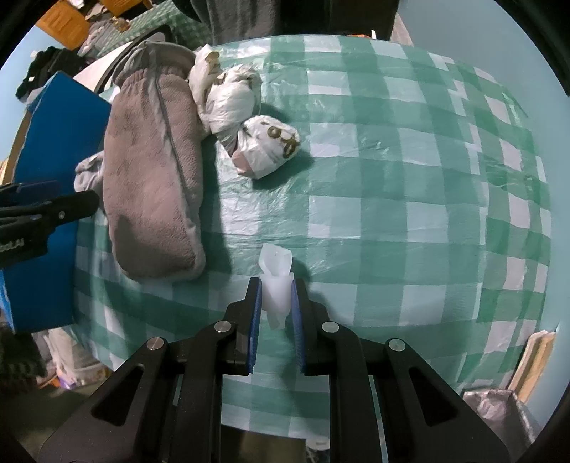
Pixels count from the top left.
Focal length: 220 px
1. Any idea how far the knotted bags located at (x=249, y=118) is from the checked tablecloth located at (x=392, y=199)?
Around 11.1 cm
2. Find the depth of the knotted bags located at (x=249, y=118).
Around 13.0 cm
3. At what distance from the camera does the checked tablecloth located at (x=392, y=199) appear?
Around 13.7 cm
